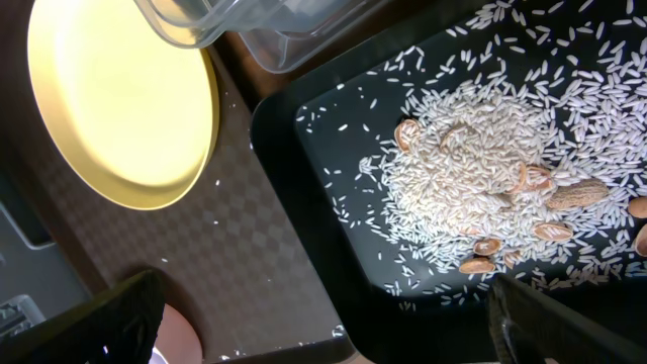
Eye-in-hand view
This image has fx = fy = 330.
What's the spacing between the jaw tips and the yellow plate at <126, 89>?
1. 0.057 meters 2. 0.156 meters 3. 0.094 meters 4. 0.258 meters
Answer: 4.
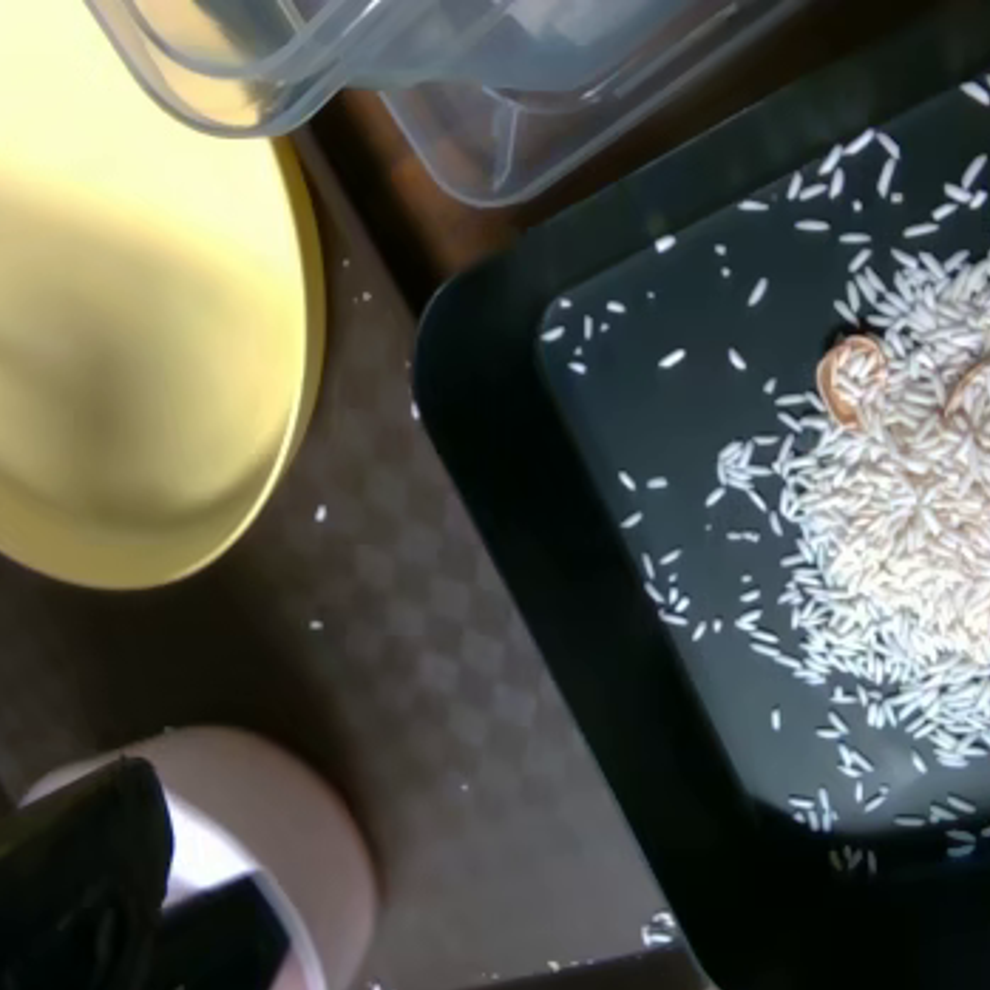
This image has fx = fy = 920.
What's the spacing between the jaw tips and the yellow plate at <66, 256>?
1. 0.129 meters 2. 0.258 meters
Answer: 2.
